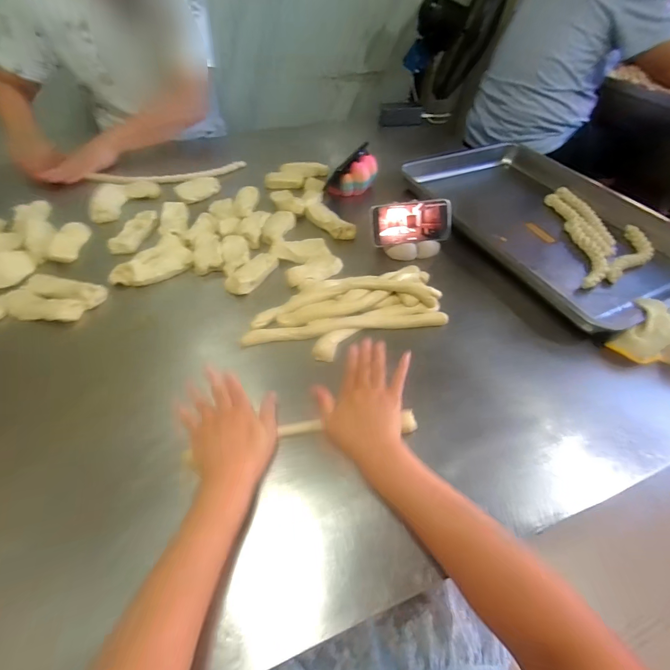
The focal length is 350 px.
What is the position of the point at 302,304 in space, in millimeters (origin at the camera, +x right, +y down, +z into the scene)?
(-53, -48, 564)

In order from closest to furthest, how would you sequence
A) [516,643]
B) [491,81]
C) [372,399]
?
1. [516,643]
2. [372,399]
3. [491,81]

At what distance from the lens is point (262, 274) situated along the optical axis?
61.8 centimetres

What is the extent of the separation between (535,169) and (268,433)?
0.954 m

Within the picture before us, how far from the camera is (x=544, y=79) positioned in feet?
3.390

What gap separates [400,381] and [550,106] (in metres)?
1.135

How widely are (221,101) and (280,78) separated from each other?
0.253 m

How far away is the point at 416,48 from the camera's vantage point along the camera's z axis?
1.311 meters

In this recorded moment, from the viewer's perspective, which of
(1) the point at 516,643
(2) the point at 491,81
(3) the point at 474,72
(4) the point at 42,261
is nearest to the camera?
(1) the point at 516,643

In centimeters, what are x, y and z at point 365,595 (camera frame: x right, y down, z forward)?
(3.1, 26.4, 35.4)

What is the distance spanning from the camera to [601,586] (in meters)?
1.192

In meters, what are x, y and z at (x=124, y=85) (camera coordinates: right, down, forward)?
(-0.570, -0.677, 0.949)

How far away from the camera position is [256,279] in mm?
608

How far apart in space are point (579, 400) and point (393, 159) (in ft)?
3.288

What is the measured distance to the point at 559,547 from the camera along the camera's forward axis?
1.257 m

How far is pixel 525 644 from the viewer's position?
27.3 centimetres

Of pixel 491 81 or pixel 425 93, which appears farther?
pixel 425 93

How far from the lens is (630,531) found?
3.750 feet

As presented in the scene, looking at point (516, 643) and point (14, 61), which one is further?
point (14, 61)

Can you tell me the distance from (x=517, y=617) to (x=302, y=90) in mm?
1709

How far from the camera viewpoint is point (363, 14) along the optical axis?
4.336ft

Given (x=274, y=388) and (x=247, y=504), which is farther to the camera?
(x=274, y=388)

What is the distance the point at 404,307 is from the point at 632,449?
346 mm
